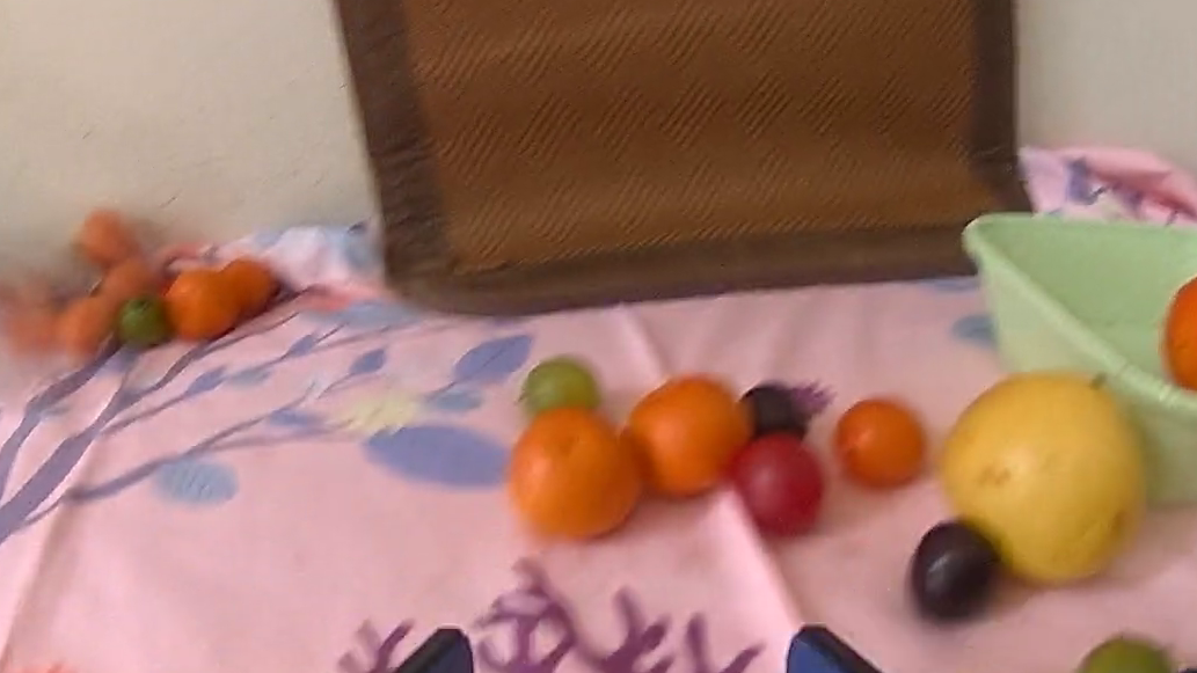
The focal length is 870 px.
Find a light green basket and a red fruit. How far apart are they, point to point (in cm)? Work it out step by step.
Light green basket: pixel (1082, 294), depth ≈ 36.5 cm
Red fruit: pixel (780, 482), depth ≈ 24.8 cm
Gap in the image plane ≈ 18.6 cm
Depth gap = 36.5 - 24.8 = 11.7 cm
Straight-line distance = √(gap in the image plane² + depth gap²) = √(18.6² + 11.7²) = 22.0 cm
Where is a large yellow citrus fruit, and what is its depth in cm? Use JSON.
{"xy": [1043, 461], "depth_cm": 20.8}
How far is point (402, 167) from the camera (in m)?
0.438
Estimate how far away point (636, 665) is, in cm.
21.6
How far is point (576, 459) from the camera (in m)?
0.244
